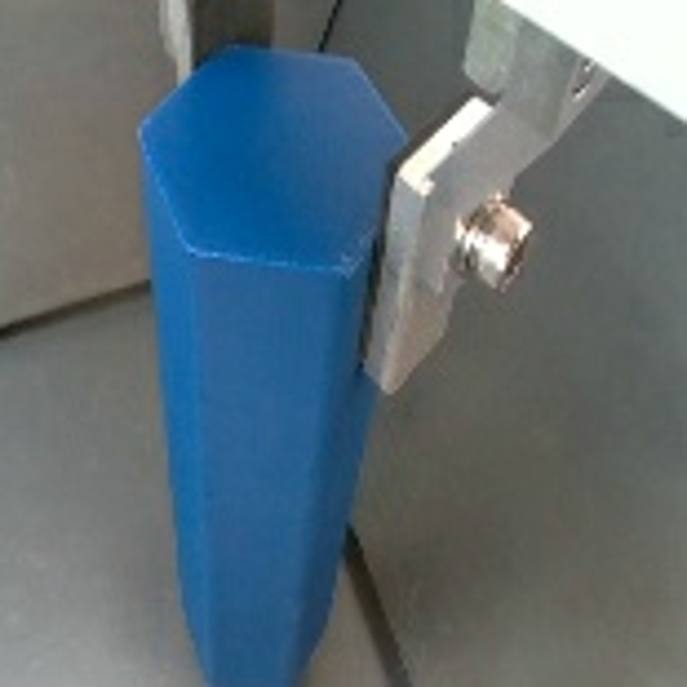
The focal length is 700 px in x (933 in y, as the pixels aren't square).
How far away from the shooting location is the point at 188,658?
0.247 metres

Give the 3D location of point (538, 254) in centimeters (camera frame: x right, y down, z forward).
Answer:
(6.8, -2.3, 25.4)

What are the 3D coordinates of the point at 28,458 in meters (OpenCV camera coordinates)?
(-0.131, 0.036, 0.275)

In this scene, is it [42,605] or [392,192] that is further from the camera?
[42,605]

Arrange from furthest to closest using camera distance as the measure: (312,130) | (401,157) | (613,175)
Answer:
(613,175)
(312,130)
(401,157)

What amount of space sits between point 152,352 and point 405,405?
11.8 centimetres

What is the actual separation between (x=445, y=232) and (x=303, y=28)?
0.237 meters

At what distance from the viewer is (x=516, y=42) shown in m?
0.105

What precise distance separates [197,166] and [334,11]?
0.231 m

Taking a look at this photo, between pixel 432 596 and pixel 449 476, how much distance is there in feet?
0.107

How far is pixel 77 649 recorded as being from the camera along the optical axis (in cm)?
24.2

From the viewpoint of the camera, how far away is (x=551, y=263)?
0.251 meters

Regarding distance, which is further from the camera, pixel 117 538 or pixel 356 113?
pixel 117 538

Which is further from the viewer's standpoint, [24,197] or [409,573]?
[24,197]

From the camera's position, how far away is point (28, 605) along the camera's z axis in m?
0.246

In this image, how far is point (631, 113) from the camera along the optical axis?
24.7 centimetres

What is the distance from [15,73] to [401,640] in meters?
0.234

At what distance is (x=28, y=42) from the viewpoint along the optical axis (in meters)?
0.285

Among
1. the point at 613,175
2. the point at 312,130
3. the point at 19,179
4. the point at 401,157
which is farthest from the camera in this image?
the point at 19,179

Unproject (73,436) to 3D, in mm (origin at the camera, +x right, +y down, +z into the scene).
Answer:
(-115, 30, 283)

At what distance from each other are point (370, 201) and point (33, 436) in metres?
0.209

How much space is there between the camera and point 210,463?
5.91 inches

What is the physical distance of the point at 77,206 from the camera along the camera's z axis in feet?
0.989
